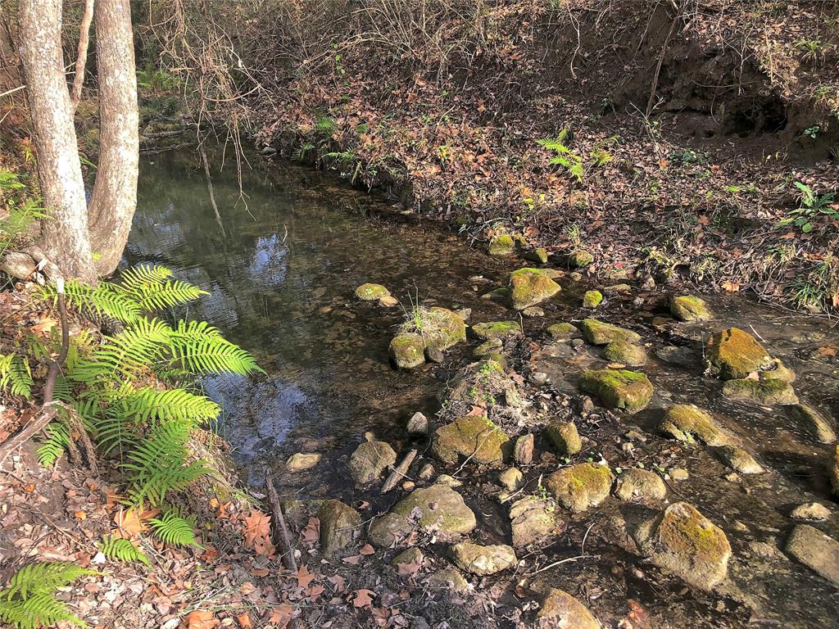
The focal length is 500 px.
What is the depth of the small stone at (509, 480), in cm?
393.0
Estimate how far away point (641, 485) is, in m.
3.752
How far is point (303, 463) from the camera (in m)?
4.273
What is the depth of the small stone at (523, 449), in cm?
415.2
